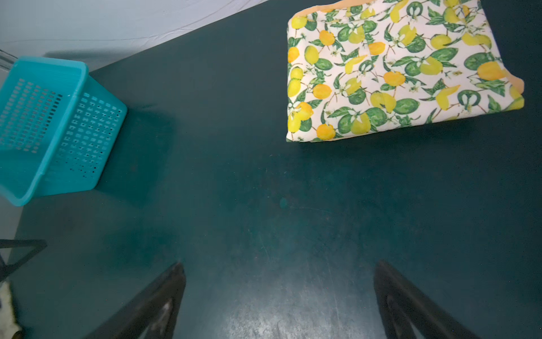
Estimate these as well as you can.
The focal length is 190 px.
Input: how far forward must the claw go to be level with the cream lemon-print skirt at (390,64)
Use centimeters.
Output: Approx. 19.5 cm.
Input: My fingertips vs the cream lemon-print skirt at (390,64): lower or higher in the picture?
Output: Lower.
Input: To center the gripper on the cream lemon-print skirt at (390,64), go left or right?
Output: Right.
